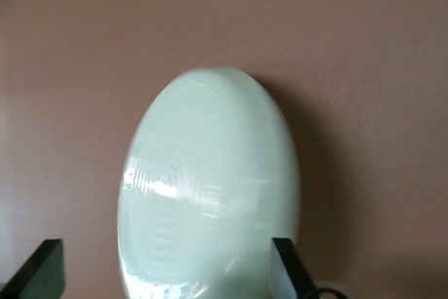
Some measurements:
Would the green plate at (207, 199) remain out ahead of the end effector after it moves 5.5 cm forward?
Yes.
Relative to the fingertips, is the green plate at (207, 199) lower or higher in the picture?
Higher.
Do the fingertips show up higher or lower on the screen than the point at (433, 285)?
Higher.
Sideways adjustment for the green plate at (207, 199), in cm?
2.1 cm to the right.
